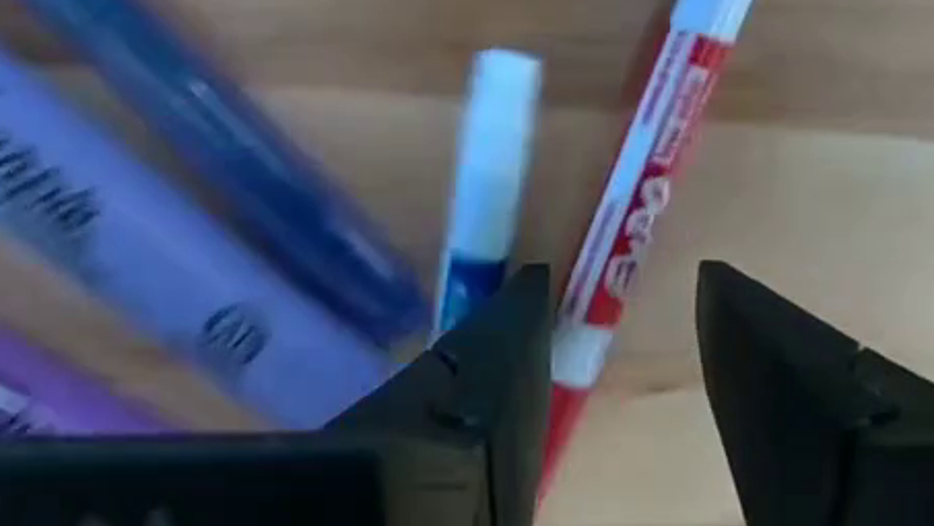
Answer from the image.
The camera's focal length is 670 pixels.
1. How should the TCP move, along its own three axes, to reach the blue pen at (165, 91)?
left by 66 millimetres, up by 34 millimetres, back by 6 millimetres
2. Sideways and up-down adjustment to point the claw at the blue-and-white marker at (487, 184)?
left by 23 millimetres, up by 18 millimetres
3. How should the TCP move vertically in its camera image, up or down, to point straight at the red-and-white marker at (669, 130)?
up
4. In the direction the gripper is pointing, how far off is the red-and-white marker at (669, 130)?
7 millimetres
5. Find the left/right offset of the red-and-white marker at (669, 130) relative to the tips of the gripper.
right by 6 millimetres
